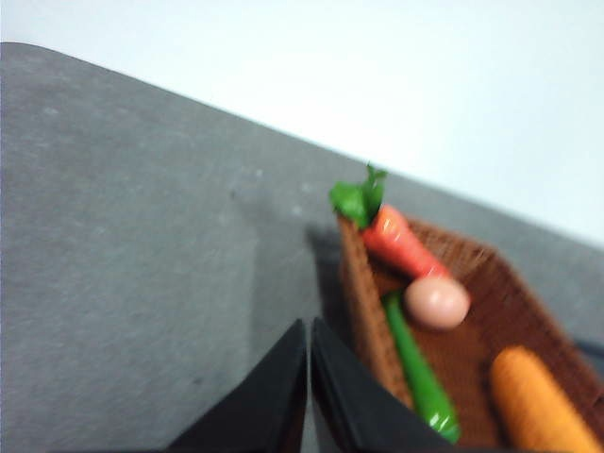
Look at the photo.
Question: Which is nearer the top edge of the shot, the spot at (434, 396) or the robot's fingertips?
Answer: The robot's fingertips are nearer the top of the shot than the spot at (434, 396).

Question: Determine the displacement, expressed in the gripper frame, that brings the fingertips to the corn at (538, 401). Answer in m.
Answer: Using the gripper's own axes, the move from the fingertips to the corn at (538, 401) is 0.157 meters right, 0.146 meters down and 0.132 meters forward.

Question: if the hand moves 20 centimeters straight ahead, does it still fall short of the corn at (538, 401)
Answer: No.

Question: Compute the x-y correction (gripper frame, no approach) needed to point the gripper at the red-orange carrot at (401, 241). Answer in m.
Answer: In gripper coordinates, pointing the fingers straight at the red-orange carrot at (401, 241) calls for a shift of 0.085 meters right and 0.080 meters down.

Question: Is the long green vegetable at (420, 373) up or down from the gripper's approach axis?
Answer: In the tool frame, pointing straight at the long green vegetable at (420, 373) requires the gripper to move down.

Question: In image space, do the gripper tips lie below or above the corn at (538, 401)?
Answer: The gripper tips appear above the corn at (538, 401) in the picture.

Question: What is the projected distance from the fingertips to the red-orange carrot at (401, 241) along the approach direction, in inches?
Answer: Roughly 10.3 inches.

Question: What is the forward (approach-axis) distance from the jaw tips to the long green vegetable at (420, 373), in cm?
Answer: The long green vegetable at (420, 373): 12.4 centimeters.

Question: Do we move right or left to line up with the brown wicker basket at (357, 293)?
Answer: My answer: right.

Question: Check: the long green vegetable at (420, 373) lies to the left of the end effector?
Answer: No.

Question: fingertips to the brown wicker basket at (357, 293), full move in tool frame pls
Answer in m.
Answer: The hand-frame displacement from the fingertips to the brown wicker basket at (357, 293) is 0.033 meters right, 0.081 meters down and 0.166 meters forward.

